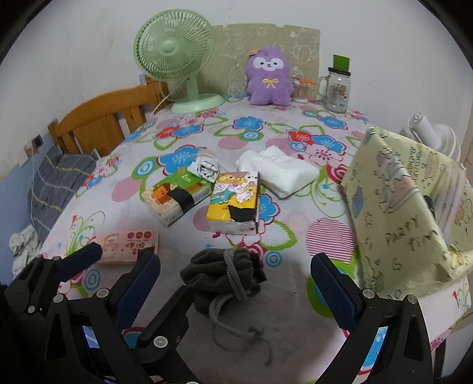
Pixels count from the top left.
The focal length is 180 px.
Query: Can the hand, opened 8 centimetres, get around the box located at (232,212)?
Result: Yes.
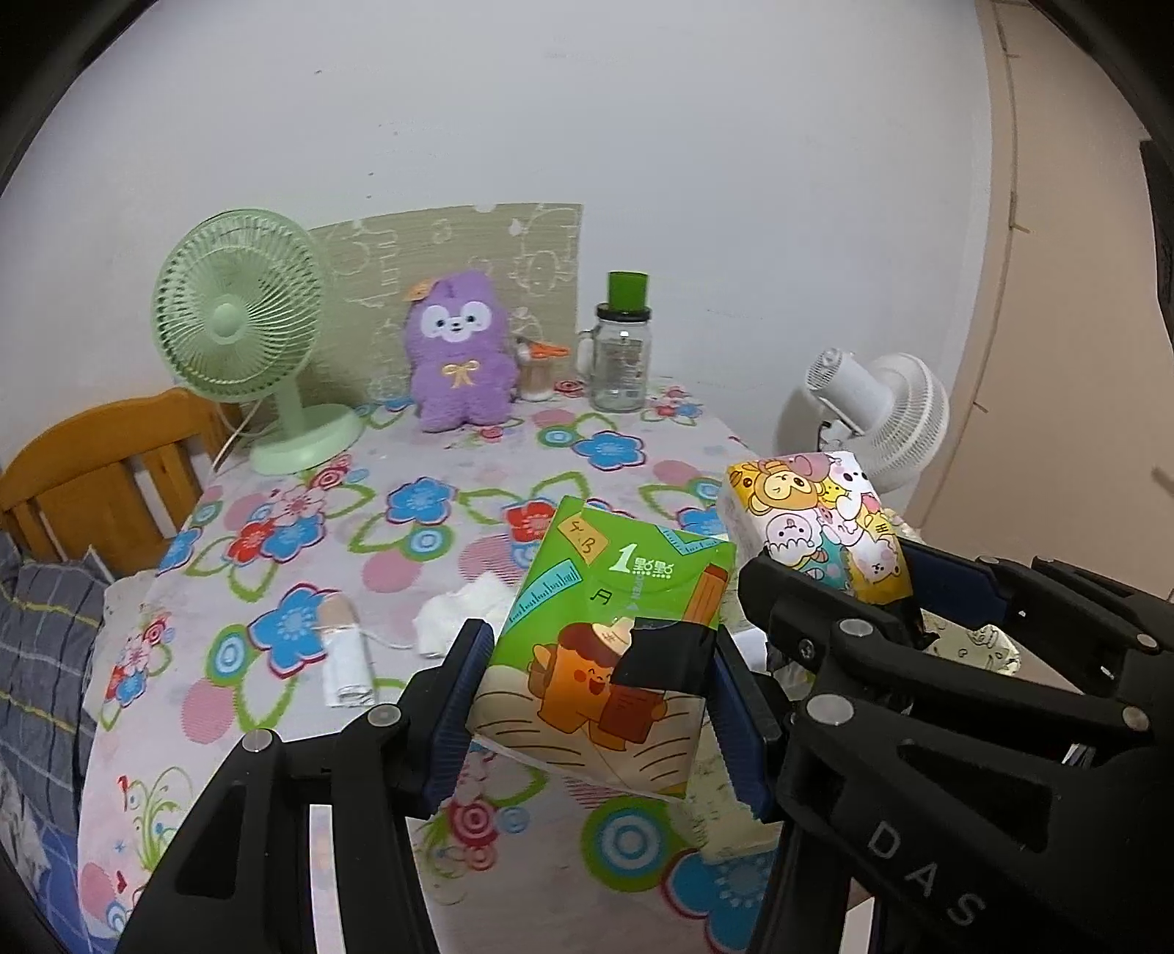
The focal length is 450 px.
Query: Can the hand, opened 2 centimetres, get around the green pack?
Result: No.
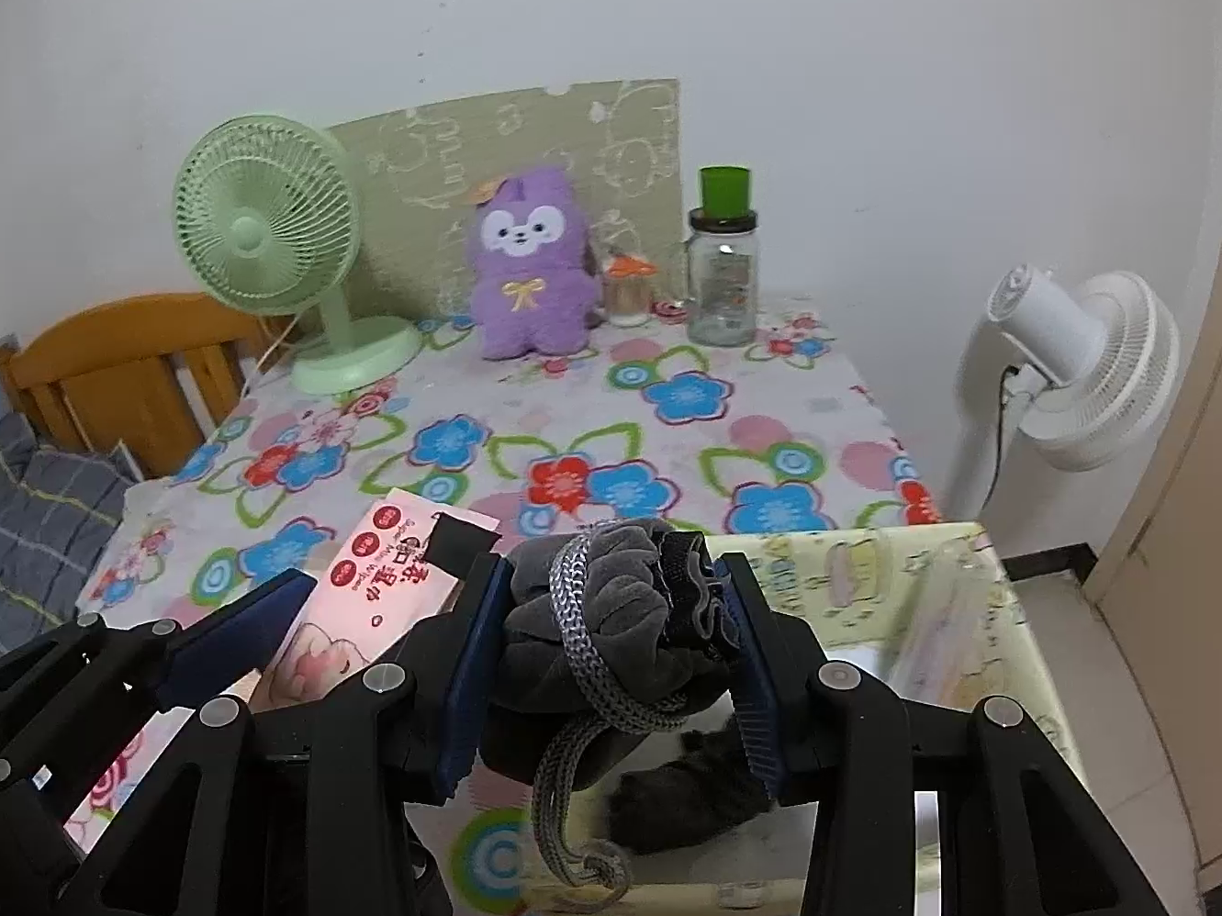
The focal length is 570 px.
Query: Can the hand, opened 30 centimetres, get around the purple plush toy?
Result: Yes.
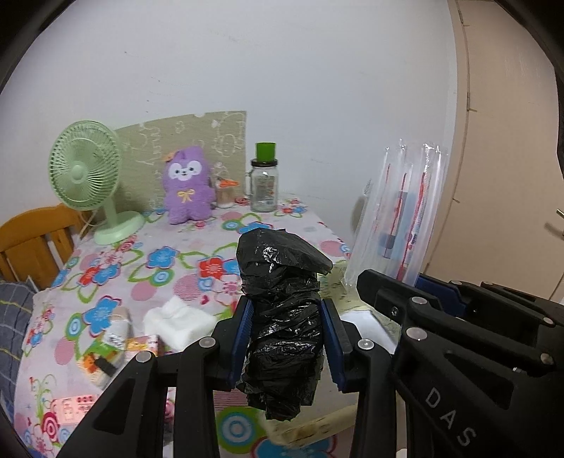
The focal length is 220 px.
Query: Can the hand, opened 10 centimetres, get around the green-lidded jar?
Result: Yes.
